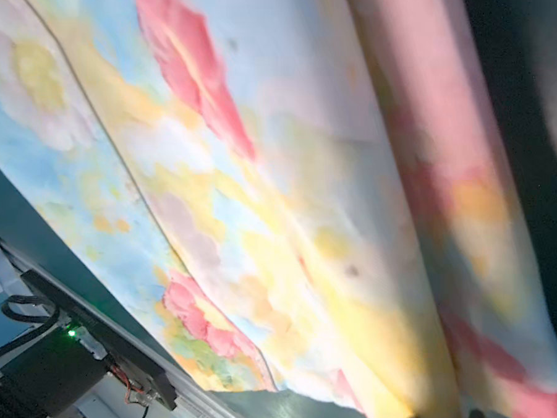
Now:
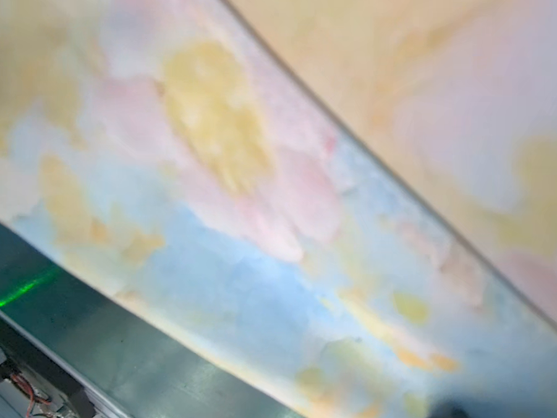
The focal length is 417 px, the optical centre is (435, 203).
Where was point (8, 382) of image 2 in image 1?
[110, 375]
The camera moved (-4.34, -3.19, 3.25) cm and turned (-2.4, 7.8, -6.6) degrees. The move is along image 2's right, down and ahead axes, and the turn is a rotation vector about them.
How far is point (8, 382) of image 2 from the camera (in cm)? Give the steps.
Match in image 1: (110, 375)
Lens distortion: small, but non-square pixels can throw off triangulation
Estimated depth: about 34.7 cm
